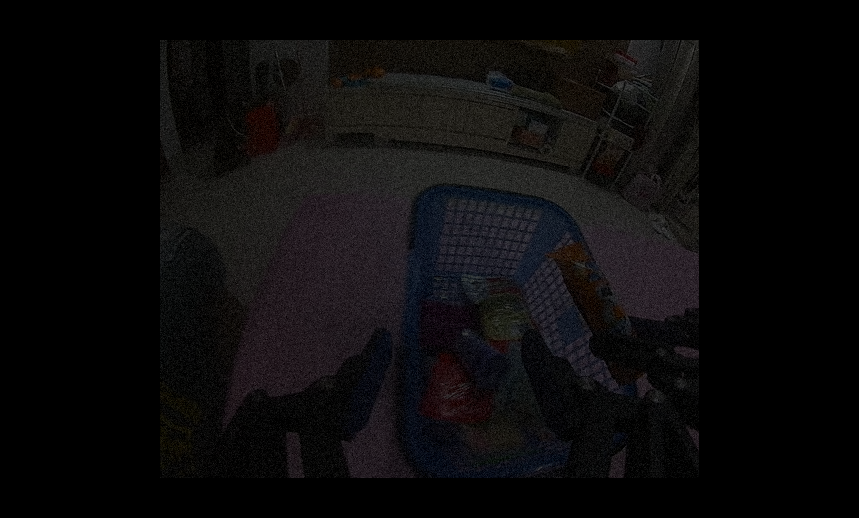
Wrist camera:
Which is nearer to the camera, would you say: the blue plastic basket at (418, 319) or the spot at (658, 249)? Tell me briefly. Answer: The blue plastic basket at (418, 319).
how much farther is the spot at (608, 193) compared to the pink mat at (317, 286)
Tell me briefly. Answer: Close to 1143 mm.
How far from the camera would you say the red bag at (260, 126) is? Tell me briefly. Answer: The camera is 1196 mm from the red bag at (260, 126).
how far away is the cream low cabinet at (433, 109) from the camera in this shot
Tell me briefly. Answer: The cream low cabinet at (433, 109) sits about 1265 mm away.
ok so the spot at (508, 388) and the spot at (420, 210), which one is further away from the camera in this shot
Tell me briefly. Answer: Farther: the spot at (420, 210)
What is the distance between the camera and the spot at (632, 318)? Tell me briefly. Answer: Estimated at 123 mm.
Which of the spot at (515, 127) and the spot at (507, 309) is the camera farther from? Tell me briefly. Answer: The spot at (515, 127) is the farther one.
